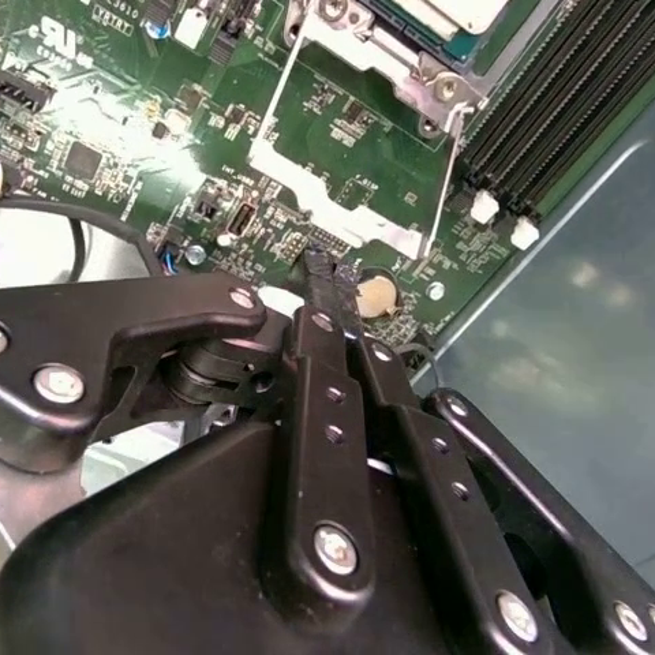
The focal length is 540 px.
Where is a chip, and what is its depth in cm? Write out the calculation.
Pixel: (83, 160)
Opposite edges: (67, 154), (97, 169)
Size in pixels = sqrt((97 - 67)^2 + (169 - 154)^2) = 34 px
Real size: about 1.2 cm
Distance from the camera = focal length * real size / size in pixels = 540 * 1.2 / 34 = 19.1 cm
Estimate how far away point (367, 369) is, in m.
0.119
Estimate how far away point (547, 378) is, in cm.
18.2
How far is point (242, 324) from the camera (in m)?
0.108
